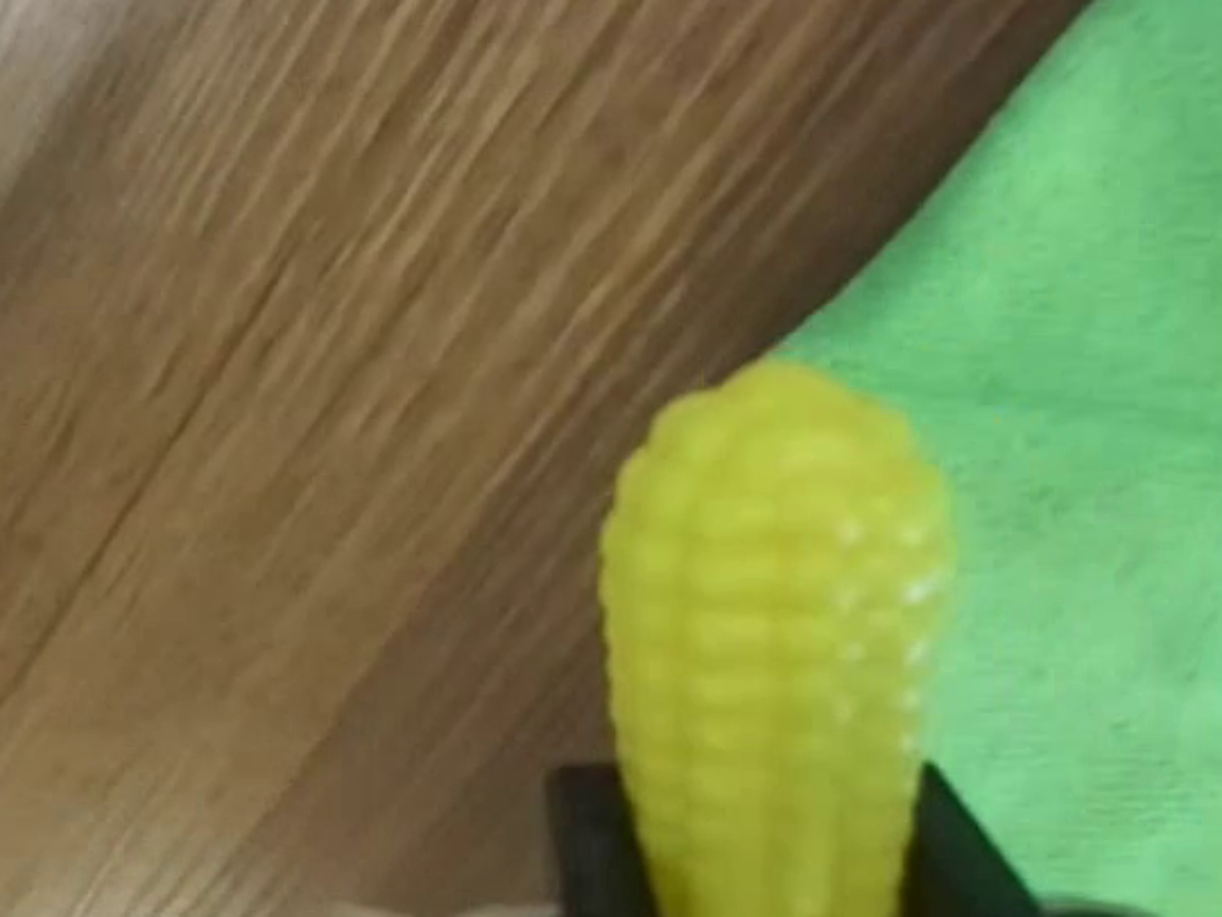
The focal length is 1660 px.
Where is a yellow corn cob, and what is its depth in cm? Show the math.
Pixel: (772, 578)
Edge pixels: (621, 764), (911, 803)
Apparent span = sqrt((911 - 621)**2 + (803 - 764)**2) = 293 px
Actual span ~ 2.6 cm
Distance from the camera = focal length * actual span / apparent span = 1660 * 2.6 / 293 = 14.7 cm
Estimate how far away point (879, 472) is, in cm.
14.1
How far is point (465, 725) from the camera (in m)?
0.279
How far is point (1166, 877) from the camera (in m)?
0.259
